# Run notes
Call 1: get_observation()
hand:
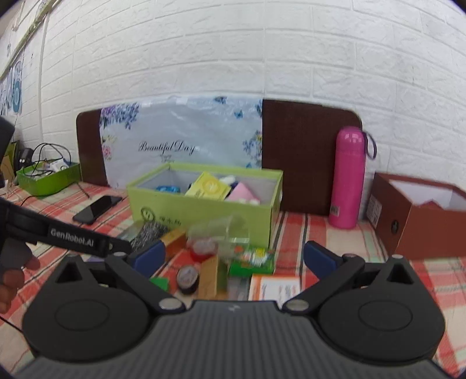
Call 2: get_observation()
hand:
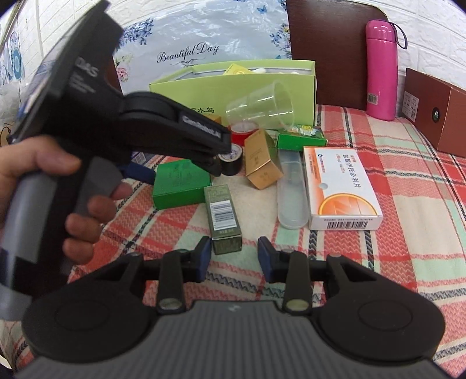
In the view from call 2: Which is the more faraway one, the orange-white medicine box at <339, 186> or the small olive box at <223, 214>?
the orange-white medicine box
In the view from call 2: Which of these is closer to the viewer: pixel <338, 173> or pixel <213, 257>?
pixel <213, 257>
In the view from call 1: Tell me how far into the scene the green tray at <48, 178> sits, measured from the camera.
20.5 inches
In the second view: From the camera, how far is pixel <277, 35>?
13.7 inches
